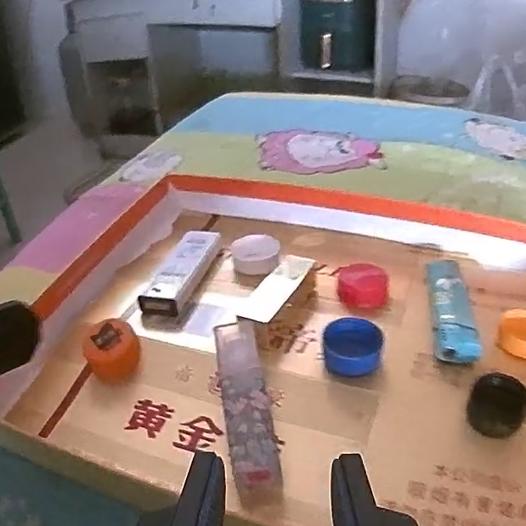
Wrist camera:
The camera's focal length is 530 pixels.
Is the gripper opening of 20 mm wide enough to fit around the orange lid? Return a boolean.

false

With the wrist camera held in place, toward which side should the orange lid be moved to centre it horizontally in the image?

right

